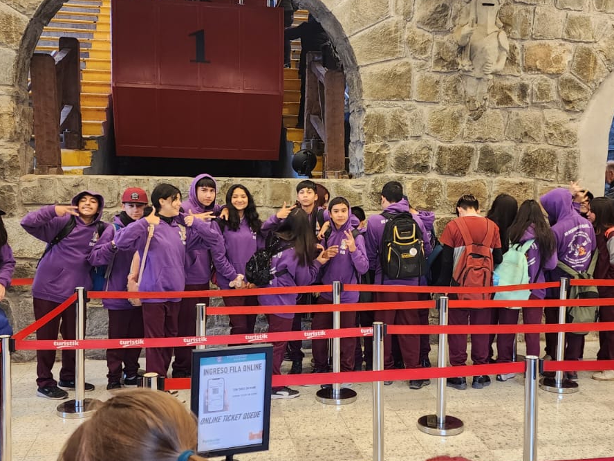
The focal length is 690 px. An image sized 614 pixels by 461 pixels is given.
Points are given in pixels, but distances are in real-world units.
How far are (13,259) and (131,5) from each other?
13.1ft

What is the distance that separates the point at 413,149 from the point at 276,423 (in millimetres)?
3250

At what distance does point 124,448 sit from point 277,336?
2560 millimetres

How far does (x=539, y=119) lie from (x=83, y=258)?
468 cm

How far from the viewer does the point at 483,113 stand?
6.95 m

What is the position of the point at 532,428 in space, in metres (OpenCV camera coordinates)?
(1.03, 0.90, 3.10)

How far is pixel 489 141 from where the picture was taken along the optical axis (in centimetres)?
700

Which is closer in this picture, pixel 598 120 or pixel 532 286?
pixel 532 286

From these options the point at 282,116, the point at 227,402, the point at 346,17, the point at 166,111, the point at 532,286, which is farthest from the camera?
the point at 282,116

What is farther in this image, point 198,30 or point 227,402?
point 198,30

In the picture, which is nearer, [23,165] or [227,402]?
[227,402]

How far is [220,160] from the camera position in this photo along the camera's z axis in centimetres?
1027

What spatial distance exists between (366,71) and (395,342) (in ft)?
8.53

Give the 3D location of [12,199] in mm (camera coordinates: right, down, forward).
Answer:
(-2578, -275, 6183)

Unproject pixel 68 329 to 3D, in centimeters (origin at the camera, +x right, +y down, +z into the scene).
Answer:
(-181, 75, 534)

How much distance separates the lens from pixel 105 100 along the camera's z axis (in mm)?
9497

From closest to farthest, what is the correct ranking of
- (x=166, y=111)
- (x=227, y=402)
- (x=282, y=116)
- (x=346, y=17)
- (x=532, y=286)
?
(x=227, y=402)
(x=532, y=286)
(x=346, y=17)
(x=166, y=111)
(x=282, y=116)

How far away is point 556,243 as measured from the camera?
5.63 metres

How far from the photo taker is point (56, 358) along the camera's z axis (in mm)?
6234

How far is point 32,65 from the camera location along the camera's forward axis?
267 inches

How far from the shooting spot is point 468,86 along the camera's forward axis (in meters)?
6.82

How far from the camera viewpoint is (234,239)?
5718 millimetres

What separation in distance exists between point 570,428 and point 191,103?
18.1 feet
